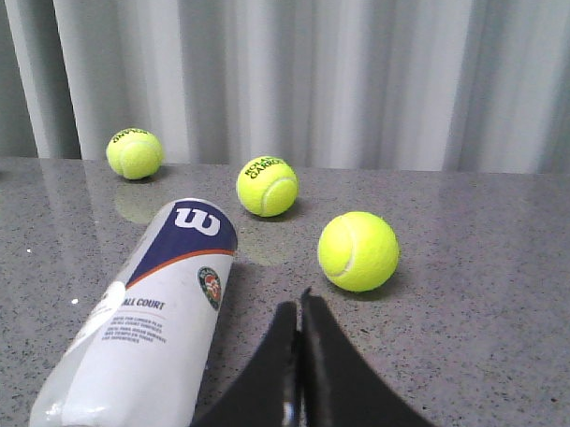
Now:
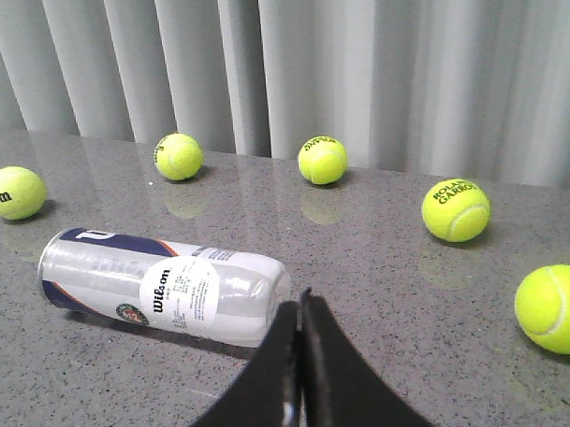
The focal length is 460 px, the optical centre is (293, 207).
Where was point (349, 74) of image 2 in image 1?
[157, 67]
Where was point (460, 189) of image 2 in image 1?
[267, 164]
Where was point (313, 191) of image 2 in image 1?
[126, 186]
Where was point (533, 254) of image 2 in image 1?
hidden
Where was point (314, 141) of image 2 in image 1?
[123, 134]
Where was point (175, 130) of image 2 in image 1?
out of view
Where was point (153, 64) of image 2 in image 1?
out of view
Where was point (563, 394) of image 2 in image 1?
[362, 324]
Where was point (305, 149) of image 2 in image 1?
[113, 141]
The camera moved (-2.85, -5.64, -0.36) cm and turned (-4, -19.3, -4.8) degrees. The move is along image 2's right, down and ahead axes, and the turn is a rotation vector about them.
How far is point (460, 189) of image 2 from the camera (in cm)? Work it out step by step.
In image 1: (267, 164)
Lens distortion: small
Corrected for the turn = (267, 164) rotated by (4, 19.3, 4.8) degrees = (431, 133)
Shift in y = 133 - 189 = -56 px
Pixels from centre = 133 - 207 = -74 px
Depth = (focal length × move down - pixels from centre × move ahead) / shift = (460 × (-5.64) - (-74) × (-0.36)) / (-56) = (-2594.4 - 26.64) / (-56) = -2621.04 / (-56) = 46.8 cm
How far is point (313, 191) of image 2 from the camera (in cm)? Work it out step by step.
In image 1: (126, 186)
Lens distortion: small
Corrected for the turn = (126, 186) rotated by (4, 19.3, 4.8) degrees = (291, 149)
Shift in y = 149 - 191 = -42 px
Pixels from centre = 149 - 207 = -58 px
Depth = (focal length × move down - pixels from centre × move ahead) / shift = (460 × (-5.64) - (-58) × (-0.36)) / (-42) = (-2594.4 - 20.88) / (-42) = -2615.28 / (-42) = 62.3 cm
